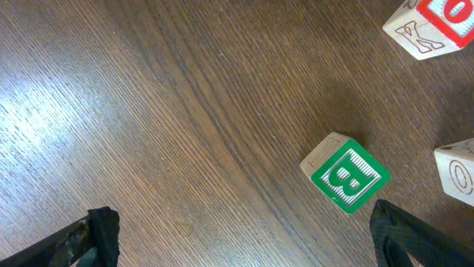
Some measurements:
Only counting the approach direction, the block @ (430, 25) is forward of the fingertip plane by 0.059 m.
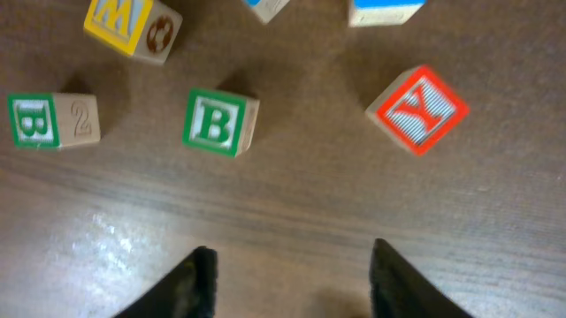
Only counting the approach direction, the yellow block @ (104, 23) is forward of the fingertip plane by 0.088 m.
